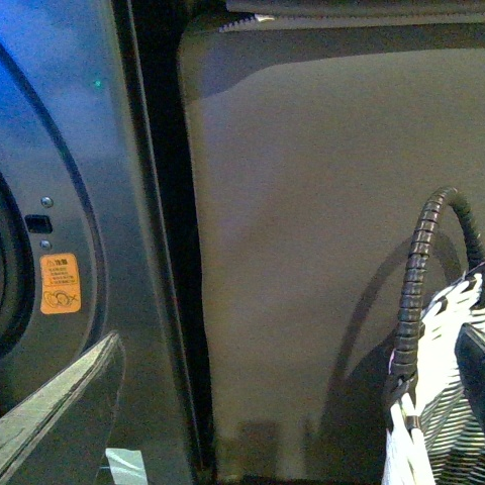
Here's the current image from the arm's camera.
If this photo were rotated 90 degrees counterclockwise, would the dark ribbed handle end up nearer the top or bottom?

Top.

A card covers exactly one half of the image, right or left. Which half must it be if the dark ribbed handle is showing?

Left.

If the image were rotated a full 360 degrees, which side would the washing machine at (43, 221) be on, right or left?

Left.

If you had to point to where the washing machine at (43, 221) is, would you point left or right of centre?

Left.

